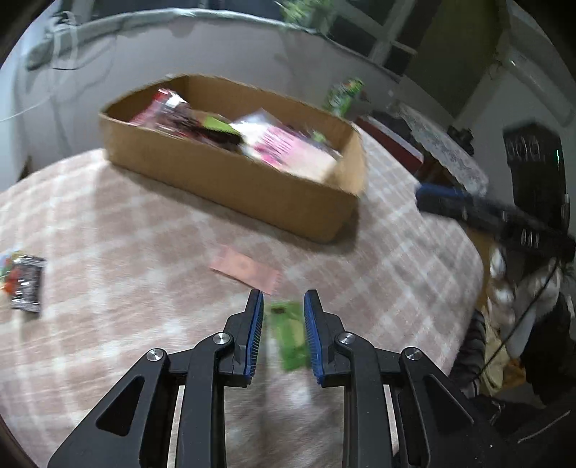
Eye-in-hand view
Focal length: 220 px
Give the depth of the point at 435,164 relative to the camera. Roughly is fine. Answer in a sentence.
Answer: The point at 435,164 is at a depth of 117 centimetres.
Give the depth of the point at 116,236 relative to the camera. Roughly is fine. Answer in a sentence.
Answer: The point at 116,236 is at a depth of 14 centimetres.
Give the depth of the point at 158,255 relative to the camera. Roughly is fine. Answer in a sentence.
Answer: The point at 158,255 is at a depth of 14 centimetres.
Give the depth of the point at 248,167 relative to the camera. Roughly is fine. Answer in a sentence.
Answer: The point at 248,167 is at a depth of 14 centimetres.
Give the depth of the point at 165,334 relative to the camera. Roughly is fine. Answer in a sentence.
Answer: The point at 165,334 is at a depth of 11 centimetres.
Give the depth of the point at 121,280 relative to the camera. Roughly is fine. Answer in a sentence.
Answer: The point at 121,280 is at a depth of 12 centimetres.
